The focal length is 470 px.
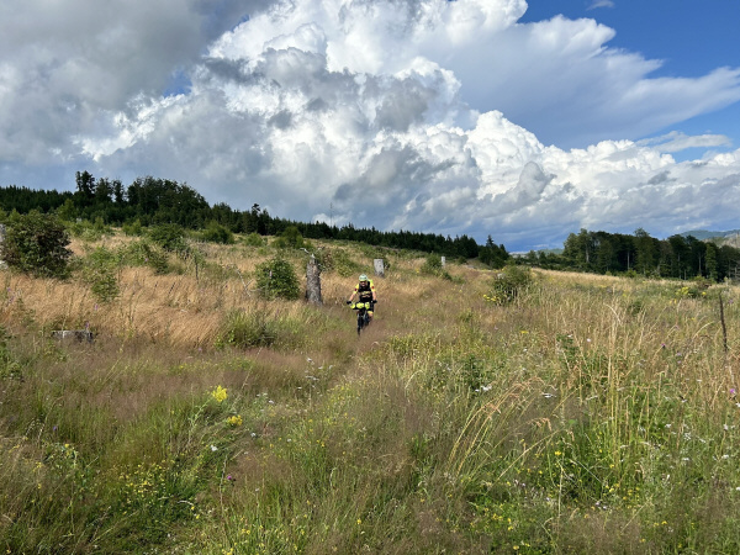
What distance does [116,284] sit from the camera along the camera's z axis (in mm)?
9658

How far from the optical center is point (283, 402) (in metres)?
5.29

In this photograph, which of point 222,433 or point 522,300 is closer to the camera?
point 222,433

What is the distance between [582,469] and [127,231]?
37.1 metres

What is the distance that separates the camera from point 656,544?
258 cm

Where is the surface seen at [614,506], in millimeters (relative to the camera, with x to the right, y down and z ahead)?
(1490, 1399, 2906)

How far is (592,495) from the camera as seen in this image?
323 cm

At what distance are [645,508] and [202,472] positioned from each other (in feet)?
9.55

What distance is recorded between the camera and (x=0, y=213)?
2820 cm

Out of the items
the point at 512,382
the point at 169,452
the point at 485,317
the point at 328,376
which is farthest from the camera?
the point at 485,317

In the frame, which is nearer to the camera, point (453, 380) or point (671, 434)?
point (671, 434)

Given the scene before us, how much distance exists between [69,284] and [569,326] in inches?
380

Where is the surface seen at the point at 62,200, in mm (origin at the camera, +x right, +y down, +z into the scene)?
(-48822, -12174, 72240)

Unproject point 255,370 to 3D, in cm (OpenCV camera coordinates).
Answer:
(-157, 127, 632)

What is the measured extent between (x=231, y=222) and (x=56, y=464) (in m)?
65.2

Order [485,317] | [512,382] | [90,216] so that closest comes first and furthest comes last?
[512,382] → [485,317] → [90,216]

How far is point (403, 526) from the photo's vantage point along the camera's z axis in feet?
8.81

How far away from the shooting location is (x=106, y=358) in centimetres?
599

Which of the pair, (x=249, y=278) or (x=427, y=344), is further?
(x=249, y=278)

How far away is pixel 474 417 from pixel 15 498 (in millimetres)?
3207

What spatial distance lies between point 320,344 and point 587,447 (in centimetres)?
584

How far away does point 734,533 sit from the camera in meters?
2.56

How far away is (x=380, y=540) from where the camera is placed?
256 cm
